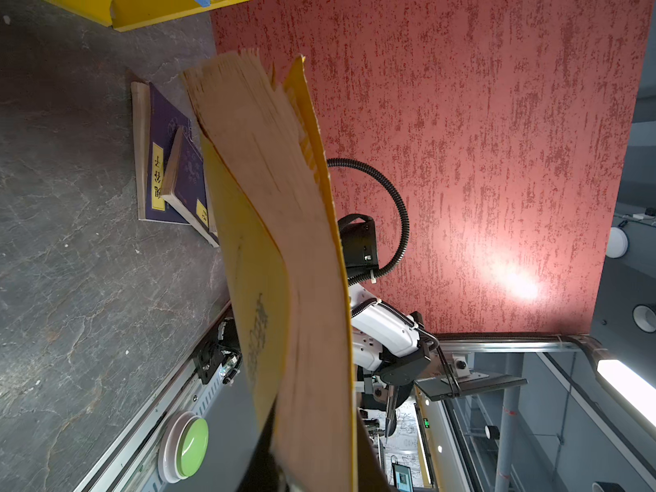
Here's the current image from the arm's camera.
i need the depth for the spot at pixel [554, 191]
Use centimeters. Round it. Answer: 73 cm, roughly.
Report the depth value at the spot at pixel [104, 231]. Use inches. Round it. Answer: Maybe 13 in.
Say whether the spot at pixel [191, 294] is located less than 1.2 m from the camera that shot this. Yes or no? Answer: Yes.
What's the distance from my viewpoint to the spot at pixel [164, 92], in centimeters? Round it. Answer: Its depth is about 45 cm.
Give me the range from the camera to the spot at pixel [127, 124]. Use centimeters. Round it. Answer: I'd say 37 cm.
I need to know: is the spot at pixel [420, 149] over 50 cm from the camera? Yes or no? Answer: Yes.
